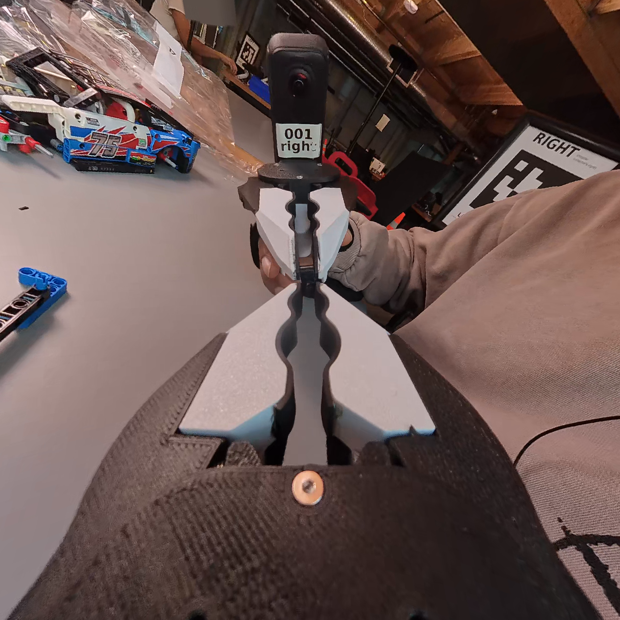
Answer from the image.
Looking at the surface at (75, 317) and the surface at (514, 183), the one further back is the surface at (514, 183).
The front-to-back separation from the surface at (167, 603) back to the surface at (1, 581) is 0.051m.
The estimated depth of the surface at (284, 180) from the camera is 0.211m.
